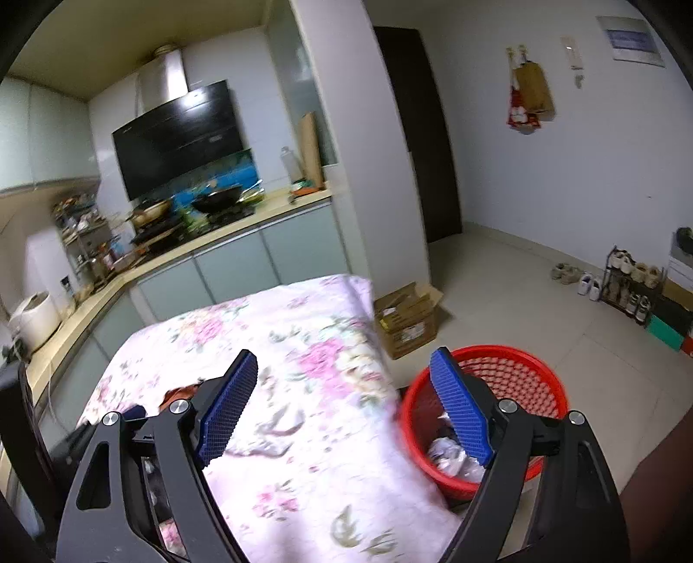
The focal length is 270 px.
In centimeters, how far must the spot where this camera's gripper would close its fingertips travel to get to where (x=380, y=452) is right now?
16.3

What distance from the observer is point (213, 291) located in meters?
1.247

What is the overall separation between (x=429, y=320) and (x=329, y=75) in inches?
46.18

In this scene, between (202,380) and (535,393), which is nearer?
(535,393)

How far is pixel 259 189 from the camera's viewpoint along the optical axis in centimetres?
164.8

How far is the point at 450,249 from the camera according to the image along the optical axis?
2106 mm

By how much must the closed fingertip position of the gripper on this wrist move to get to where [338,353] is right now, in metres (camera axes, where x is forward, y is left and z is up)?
(0.245, 0.010, -0.062)

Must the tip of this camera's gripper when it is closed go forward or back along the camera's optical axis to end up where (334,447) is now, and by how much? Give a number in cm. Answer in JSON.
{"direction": "forward", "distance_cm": 11.2}

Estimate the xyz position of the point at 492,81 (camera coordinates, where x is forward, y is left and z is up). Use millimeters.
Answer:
(1281, -1075, 1475)

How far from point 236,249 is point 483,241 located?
1.959 metres

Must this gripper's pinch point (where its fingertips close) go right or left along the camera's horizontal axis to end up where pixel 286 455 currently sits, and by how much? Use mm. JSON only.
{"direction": "left", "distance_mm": 64}

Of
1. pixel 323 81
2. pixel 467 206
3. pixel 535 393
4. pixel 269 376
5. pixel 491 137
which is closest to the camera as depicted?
pixel 535 393

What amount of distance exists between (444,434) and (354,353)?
0.193 m

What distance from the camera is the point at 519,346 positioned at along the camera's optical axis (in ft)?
3.443

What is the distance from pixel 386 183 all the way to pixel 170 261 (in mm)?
1089

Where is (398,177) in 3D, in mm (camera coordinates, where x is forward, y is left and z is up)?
(1078, -236, 462)

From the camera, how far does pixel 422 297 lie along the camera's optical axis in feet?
3.889

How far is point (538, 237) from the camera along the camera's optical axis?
162.2 centimetres

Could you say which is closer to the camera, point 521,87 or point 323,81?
point 323,81

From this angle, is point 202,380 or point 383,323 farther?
point 383,323

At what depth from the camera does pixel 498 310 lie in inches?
51.50

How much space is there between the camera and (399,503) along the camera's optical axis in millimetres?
172

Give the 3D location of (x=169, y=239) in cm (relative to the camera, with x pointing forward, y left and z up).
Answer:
(124.9, 97.9, 24.9)

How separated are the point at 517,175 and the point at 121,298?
263.0 cm

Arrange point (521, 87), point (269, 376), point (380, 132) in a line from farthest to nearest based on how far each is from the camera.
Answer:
point (521, 87), point (380, 132), point (269, 376)

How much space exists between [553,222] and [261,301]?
6.392 ft

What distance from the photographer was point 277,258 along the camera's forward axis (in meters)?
1.310
